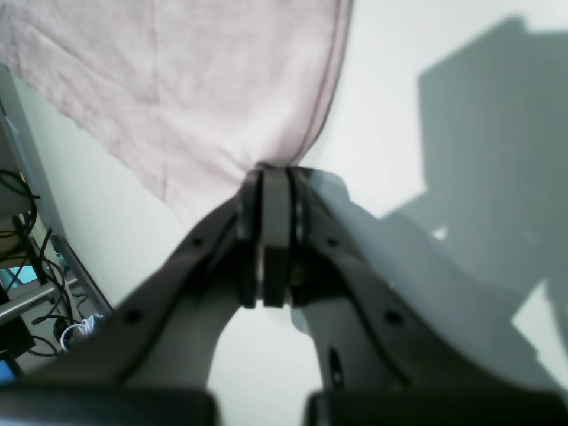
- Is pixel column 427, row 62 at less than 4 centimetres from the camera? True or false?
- false
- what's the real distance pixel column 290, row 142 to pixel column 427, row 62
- Roughly 5 centimetres.
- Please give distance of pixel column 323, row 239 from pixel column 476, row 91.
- Looks like 5 centimetres.
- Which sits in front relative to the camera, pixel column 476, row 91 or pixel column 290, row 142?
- Pixel column 476, row 91, by the look of it.
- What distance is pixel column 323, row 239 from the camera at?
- I'd say 9 centimetres.
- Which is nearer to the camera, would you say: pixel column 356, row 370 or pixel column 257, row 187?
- Closer: pixel column 356, row 370
